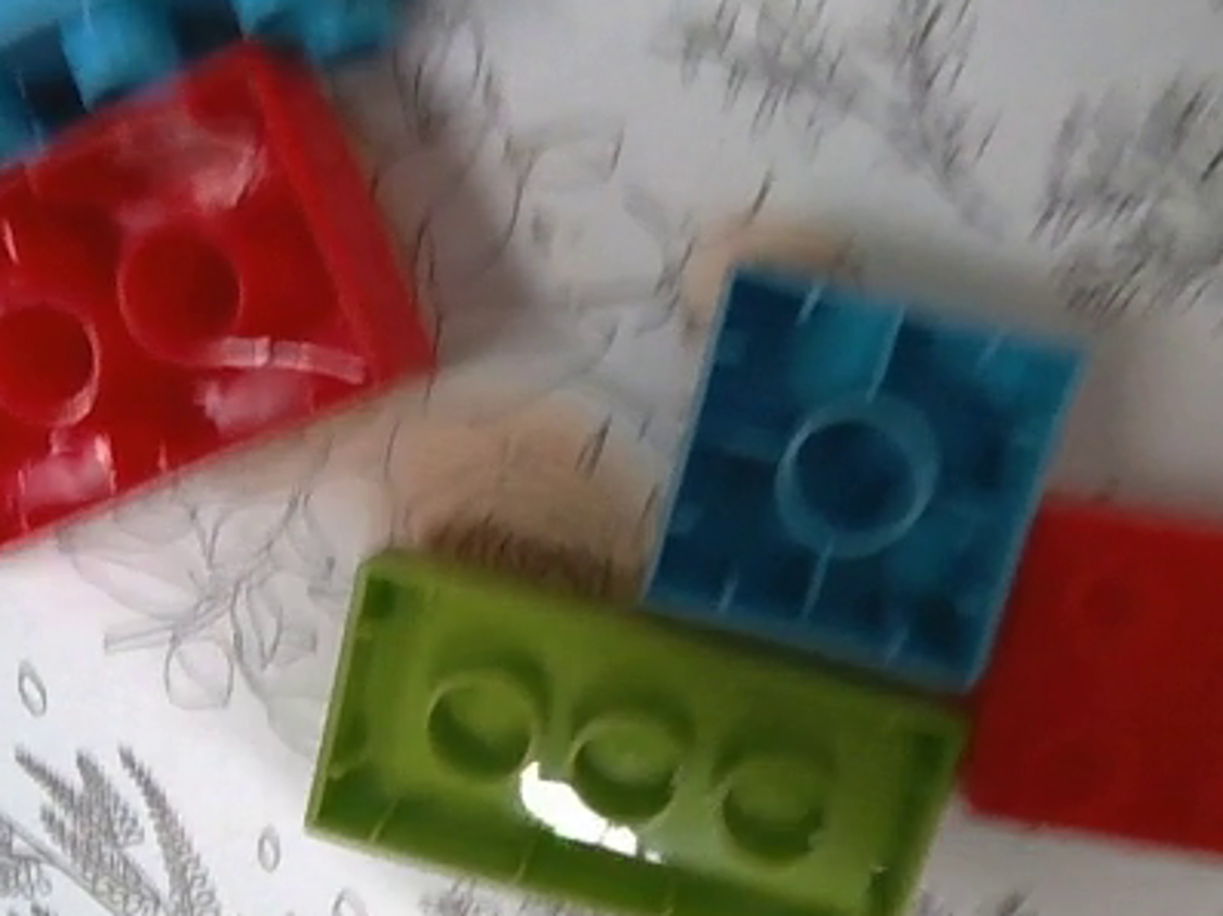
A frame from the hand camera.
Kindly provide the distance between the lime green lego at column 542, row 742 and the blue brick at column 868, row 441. 4.7 centimetres
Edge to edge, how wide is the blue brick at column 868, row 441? 3.1 centimetres
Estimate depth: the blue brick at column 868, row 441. 10.8 centimetres
